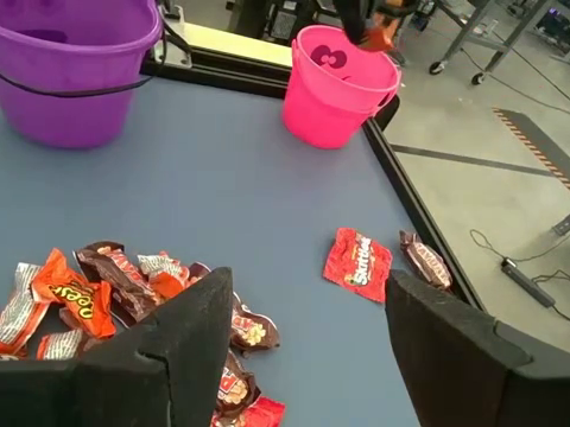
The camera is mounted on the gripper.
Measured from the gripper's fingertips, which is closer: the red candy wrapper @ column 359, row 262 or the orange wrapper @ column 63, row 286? the orange wrapper
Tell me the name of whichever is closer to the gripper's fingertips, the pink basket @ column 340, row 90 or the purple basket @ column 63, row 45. the purple basket
